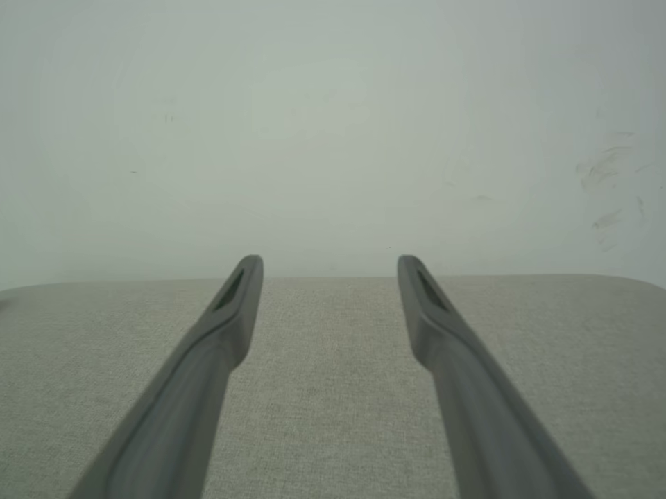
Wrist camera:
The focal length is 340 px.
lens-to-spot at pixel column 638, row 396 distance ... 26.0 cm
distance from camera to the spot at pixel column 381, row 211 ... 62.5 cm
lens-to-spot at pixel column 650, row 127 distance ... 51.5 cm
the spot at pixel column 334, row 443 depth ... 24.2 cm
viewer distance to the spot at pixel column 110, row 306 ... 46.6 cm
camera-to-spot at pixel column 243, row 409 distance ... 27.7 cm
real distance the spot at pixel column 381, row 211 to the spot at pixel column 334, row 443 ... 44.5 cm
